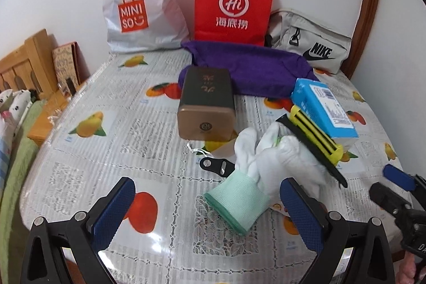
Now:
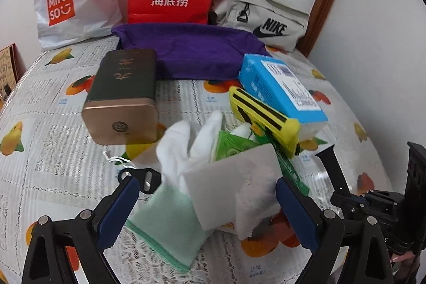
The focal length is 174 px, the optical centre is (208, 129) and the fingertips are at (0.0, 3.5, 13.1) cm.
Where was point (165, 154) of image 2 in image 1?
[240, 149]
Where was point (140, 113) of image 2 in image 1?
[224, 118]
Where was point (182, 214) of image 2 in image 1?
[247, 194]
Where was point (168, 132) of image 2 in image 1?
[242, 134]
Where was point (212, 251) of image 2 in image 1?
[262, 224]
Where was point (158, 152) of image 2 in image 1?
[235, 148]
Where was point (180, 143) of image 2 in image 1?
[250, 143]
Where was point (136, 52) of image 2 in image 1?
[213, 71]
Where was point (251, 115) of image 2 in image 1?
[301, 128]
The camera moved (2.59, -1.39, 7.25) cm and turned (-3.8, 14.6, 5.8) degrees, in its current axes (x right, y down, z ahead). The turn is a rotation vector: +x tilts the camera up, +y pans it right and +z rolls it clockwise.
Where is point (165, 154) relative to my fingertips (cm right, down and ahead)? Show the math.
Match in image 1: (240, 149)
Lens distortion: small
Without the rotation = (240, 149) rotated by (3.8, -14.6, -5.8) degrees = (197, 136)
Disparity in x = 197 - 165 = 32 px
Pixels from centre = 197 - 208 = -11 px
Depth = (focal length * move right - pixels from centre * move ahead) / disparity = (174 * 2.59 - (-11) * 7.25) / 32 = (450.66 - (-79.75)) / 32 = 530.41 / 32 = 16.6 cm
Right of the camera ≈ -4.2 cm
Down from the camera ≈ 2.5 cm
From the fingertips = (right, down, depth) - fingertips = (-4.2, 2.5, 16.6) - (0.0, 3.5, 13.1) = (-4.2, -1.0, 3.5) cm
Between the fingers? no
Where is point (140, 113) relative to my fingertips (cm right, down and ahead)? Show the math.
Match in image 1: (224, 118)
Lens distortion: too large to triangulate
Depth ≈ 16.1 cm
Right of the camera ≈ -6.6 cm
Down from the camera ≈ -1.6 cm
From the fingertips = (right, down, depth) - fingertips = (-6.6, -1.6, 16.1) - (0.0, 3.5, 13.1) = (-6.6, -5.1, 3.0) cm
Between the fingers? no
